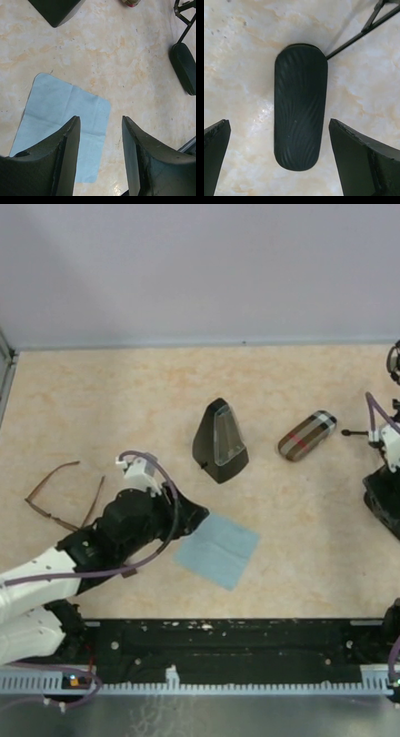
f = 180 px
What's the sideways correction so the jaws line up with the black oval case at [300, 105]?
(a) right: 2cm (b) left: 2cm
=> (a) right: 2cm
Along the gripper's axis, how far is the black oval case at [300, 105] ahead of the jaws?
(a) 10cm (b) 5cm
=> (b) 5cm
